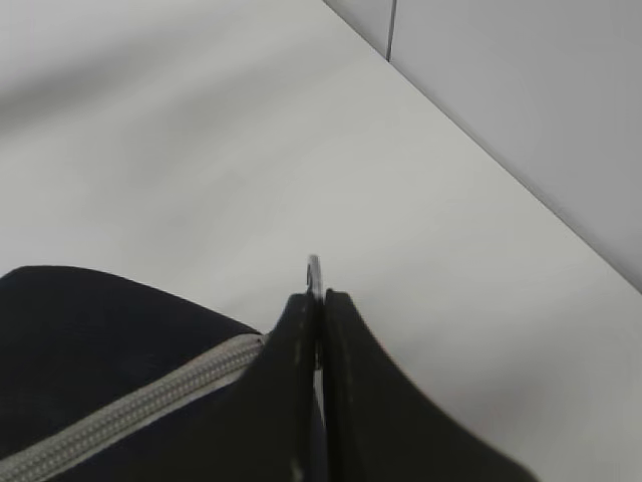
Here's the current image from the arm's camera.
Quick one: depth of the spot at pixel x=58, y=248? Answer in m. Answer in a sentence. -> The spot at pixel x=58, y=248 sits 0.384 metres from the camera.
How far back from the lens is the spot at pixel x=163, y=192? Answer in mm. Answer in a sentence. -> The distance from the camera to the spot at pixel x=163, y=192 is 408 millimetres.
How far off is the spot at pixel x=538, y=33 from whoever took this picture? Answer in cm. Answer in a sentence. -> The distance from the camera to the spot at pixel x=538, y=33 is 31.5 centimetres.
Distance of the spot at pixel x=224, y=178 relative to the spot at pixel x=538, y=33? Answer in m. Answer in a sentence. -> The real-world distance between the spot at pixel x=538, y=33 and the spot at pixel x=224, y=178 is approximately 0.254 metres.
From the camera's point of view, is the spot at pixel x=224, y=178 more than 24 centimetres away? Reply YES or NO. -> YES
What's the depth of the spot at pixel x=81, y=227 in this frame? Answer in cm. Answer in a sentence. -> The distance between the lens and the spot at pixel x=81, y=227 is 39.3 centimetres.
